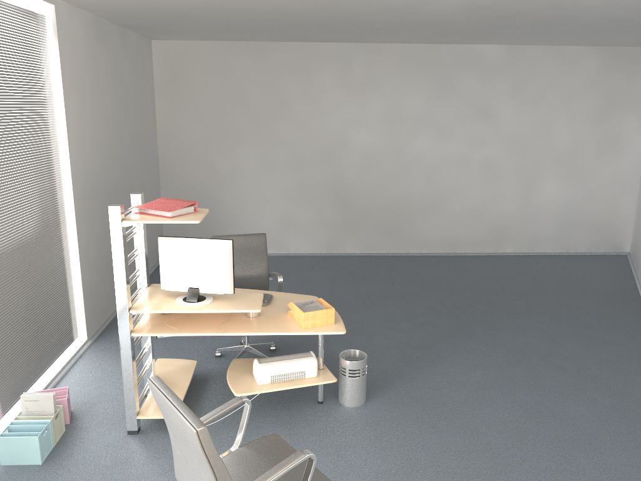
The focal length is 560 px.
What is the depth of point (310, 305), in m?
3.830
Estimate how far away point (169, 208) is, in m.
3.616
